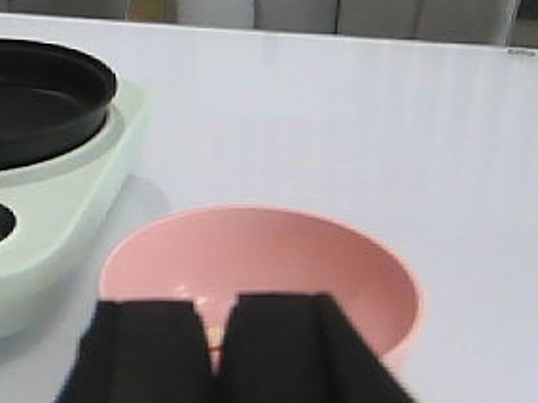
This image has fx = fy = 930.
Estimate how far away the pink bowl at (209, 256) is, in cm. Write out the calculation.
Physical span: about 13.2 cm
Edges: (101, 278), (415, 282)
Apparent span = sqrt((415 - 101)^2 + (282 - 278)^2) = 314 px
Depth = focal length * physical span / apparent span = 930 * 13.2 / 314 = 39.1 cm
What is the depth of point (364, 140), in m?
0.675
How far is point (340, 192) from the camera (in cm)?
59.9
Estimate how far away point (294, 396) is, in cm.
9.4
